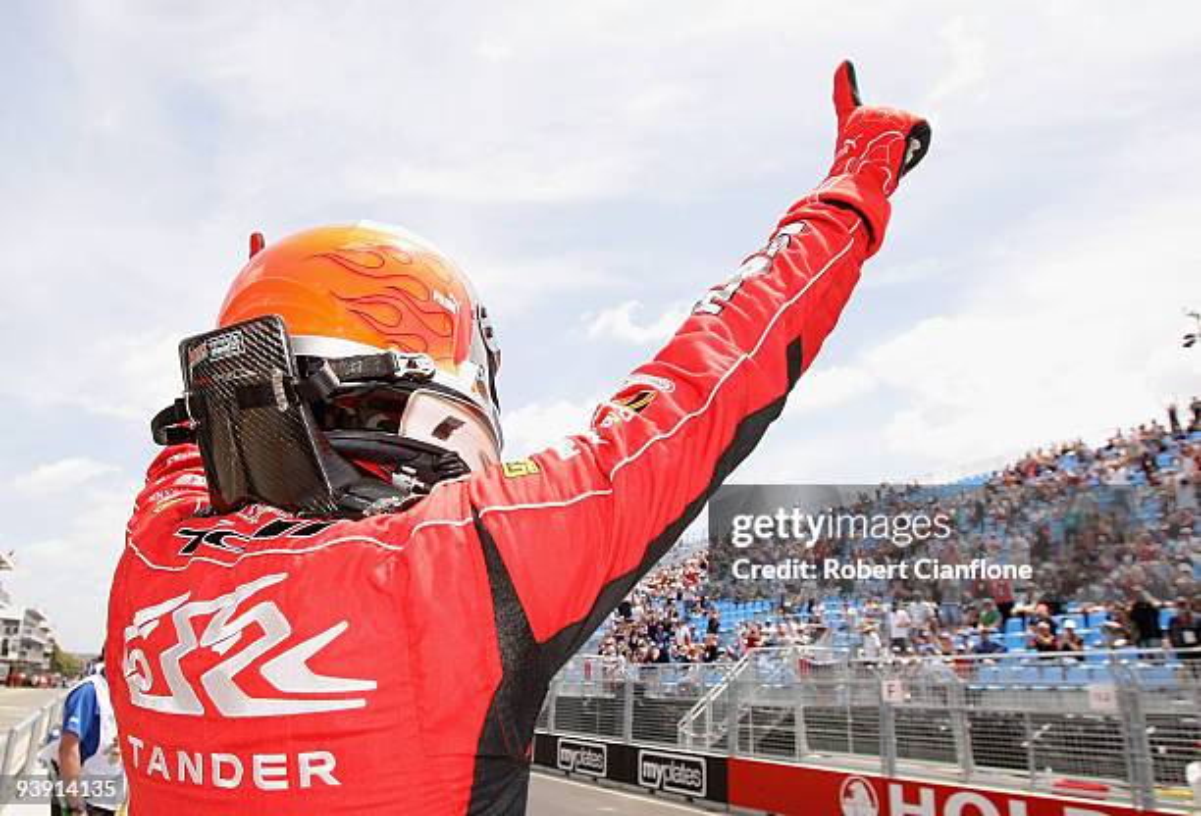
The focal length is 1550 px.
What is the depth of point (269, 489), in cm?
148.3
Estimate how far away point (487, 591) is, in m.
1.376
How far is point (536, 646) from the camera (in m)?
1.387
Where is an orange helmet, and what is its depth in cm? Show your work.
Position in the image: (383, 318)
Edges: (256, 234), (499, 405)
Span in the image = sqrt((499 - 256)^2 + (405 - 234)^2) = 297 px
True span: about 31.5 cm
Depth = focal length * true span / span in the image = 1550 * 31.5 / 297 = 164.4 cm
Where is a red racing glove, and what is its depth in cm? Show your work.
Position in the image: (870, 153)
Edges: (854, 67), (874, 250)
Span in the image = sqrt((874 - 854)^2 + (250 - 67)^2) = 184 px
True span: about 20.7 cm
Depth = focal length * true span / span in the image = 1550 * 20.7 / 184 = 174.4 cm
